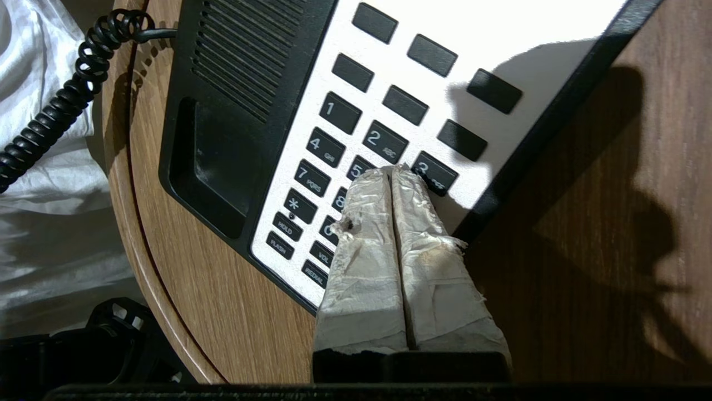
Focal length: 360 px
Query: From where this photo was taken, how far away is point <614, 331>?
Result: 14.7 centimeters
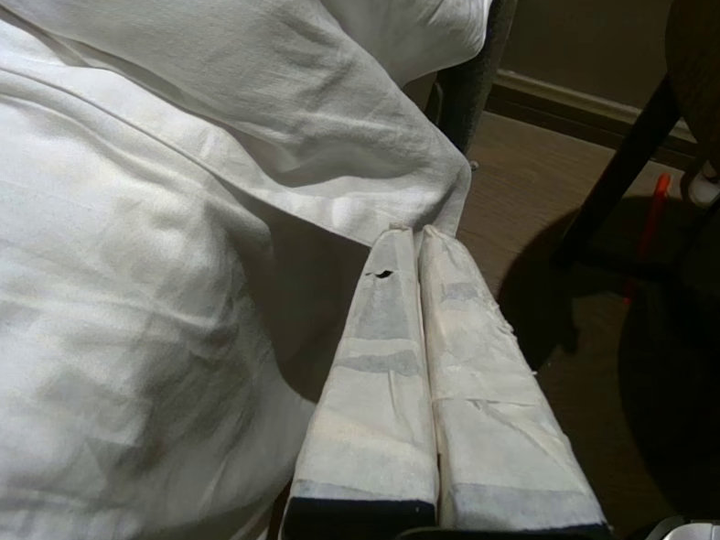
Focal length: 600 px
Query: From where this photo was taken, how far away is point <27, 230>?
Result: 17.2 centimeters
